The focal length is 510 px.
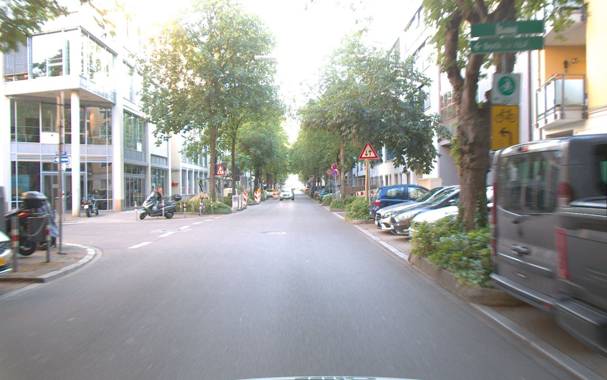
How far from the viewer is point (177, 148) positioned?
49.7 m

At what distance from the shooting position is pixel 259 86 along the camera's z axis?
1176 inches

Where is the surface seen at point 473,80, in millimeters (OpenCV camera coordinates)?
(2879, -1777, 8932)

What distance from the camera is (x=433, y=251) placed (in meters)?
9.54

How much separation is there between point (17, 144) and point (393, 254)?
85.4 ft

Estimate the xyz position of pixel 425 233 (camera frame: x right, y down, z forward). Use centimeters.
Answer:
(229, 88, 1001)

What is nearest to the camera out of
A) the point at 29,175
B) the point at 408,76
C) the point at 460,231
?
the point at 460,231

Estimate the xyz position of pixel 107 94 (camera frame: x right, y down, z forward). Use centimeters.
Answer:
(-1223, -533, 3100)

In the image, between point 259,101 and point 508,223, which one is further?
point 259,101

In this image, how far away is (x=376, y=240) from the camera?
1496cm

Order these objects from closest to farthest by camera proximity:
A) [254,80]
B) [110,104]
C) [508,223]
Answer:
[508,223]
[254,80]
[110,104]

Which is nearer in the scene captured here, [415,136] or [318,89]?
[415,136]

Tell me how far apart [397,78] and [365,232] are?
8.24 meters

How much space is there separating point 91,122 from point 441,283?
3432 centimetres

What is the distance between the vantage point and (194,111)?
29.4m

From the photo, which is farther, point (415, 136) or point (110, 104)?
point (110, 104)

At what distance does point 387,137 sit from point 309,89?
634 inches

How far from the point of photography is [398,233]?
14360mm

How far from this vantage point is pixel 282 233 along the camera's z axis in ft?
53.5

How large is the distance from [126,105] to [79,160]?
22.6 ft

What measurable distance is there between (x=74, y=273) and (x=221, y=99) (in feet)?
67.0

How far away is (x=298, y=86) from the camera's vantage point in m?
33.8

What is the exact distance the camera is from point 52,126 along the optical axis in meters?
33.5
